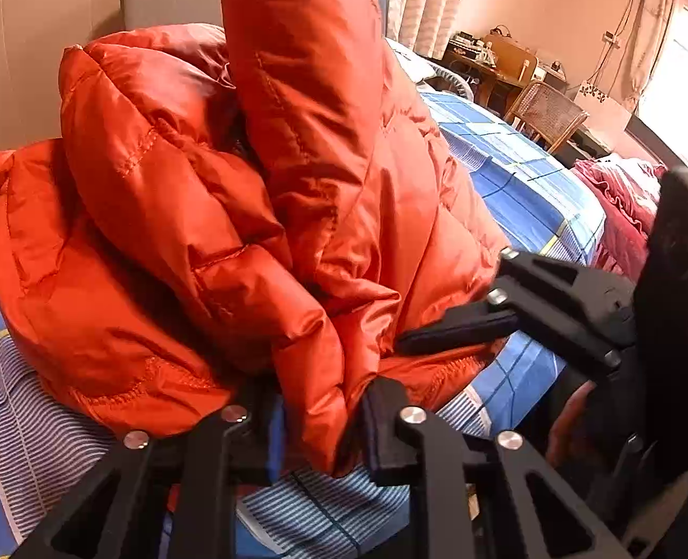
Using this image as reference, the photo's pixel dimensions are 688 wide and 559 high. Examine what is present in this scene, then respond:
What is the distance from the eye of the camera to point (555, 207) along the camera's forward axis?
0.475m

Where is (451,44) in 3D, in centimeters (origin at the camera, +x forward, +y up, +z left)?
(159.6, 148.6, -72.3)

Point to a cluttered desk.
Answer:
(492, 56)

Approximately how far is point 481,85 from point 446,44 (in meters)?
0.345

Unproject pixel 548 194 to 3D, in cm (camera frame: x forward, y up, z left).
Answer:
(50.7, 15.6, -38.8)

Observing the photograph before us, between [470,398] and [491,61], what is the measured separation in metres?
2.312

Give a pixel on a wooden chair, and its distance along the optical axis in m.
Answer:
(547,111), 1.414 m

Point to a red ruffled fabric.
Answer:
[618,203]

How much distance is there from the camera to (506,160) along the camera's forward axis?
0.557 m

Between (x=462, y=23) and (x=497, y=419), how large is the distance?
8.216ft

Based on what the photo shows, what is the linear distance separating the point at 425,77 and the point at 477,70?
3.146 ft

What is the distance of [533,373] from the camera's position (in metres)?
0.275

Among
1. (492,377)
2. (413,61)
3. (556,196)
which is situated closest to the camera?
(492,377)

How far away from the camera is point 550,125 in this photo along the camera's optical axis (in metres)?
1.423

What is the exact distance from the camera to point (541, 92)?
4.665 ft

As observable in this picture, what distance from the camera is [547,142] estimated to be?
1.437m

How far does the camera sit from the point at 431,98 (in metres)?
0.708

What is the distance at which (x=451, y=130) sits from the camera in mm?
579

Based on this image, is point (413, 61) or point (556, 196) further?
point (413, 61)

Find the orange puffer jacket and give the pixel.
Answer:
(194, 219)
